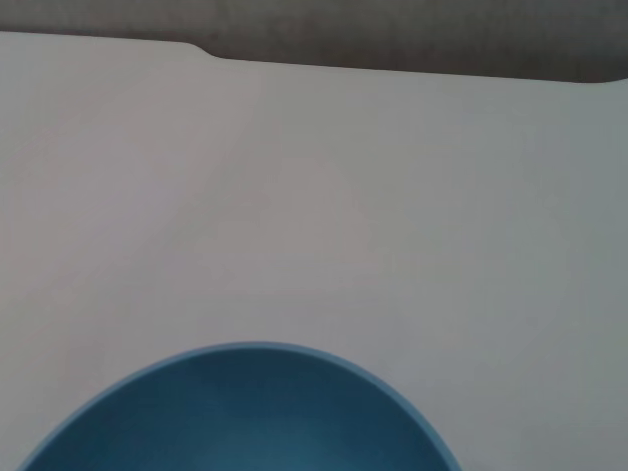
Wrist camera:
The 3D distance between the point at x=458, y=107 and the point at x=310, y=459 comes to 30 cm.
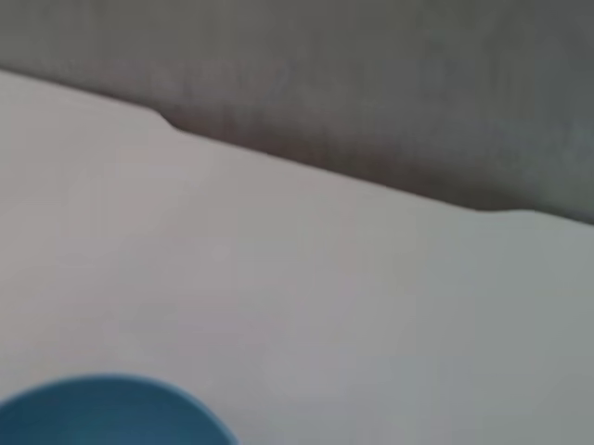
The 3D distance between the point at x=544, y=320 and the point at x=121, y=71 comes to 51 cm.
